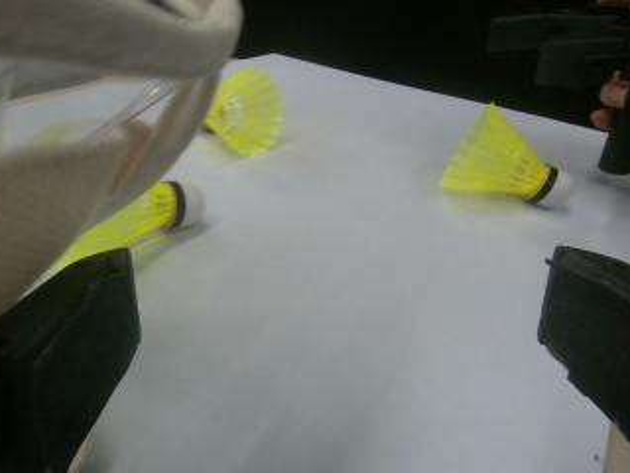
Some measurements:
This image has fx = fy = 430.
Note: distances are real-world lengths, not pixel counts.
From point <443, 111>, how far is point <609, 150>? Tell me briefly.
Around 169 mm, point to point.

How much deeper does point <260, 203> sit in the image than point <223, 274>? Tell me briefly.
About 62 mm further away.

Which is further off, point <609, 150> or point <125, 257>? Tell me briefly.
Point <609, 150> is further away.

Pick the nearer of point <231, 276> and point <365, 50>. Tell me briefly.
Should be point <231, 276>.

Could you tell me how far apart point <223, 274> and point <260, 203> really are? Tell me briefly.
Best guess: 75 mm.

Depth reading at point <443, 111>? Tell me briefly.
I'd estimate 470 mm.

